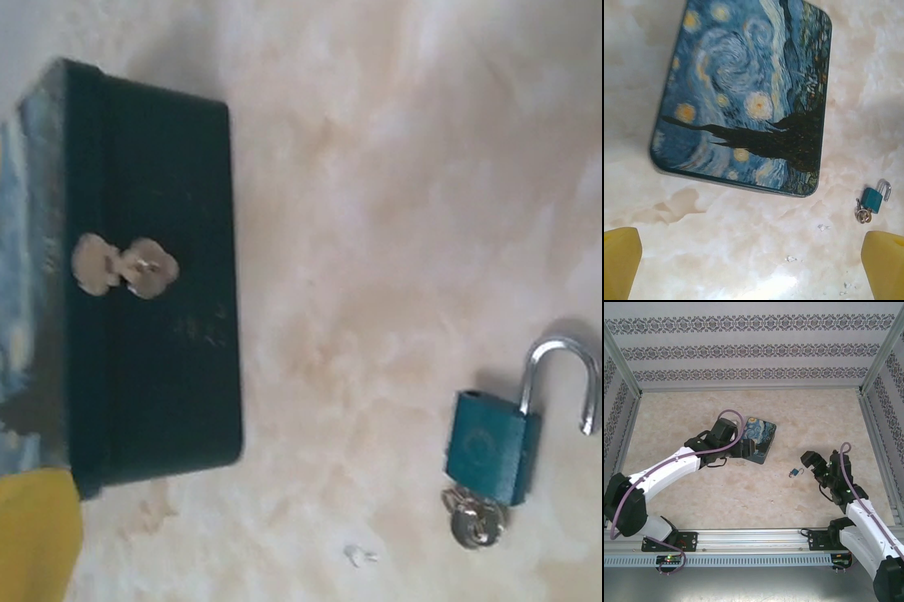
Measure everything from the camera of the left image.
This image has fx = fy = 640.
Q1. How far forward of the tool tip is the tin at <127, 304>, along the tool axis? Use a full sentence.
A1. In the gripper's forward direction, the gap from the tips to the tin at <127, 304> measures 0.148 m.

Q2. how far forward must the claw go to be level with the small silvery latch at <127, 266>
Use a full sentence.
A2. The axial distance from the jaws to the small silvery latch at <127, 266> is 0.155 m.

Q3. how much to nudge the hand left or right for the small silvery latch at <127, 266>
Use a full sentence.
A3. The sideways correction needed to align the end effector with the small silvery latch at <127, 266> is 0.101 m to the left.

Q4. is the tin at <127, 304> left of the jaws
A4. yes

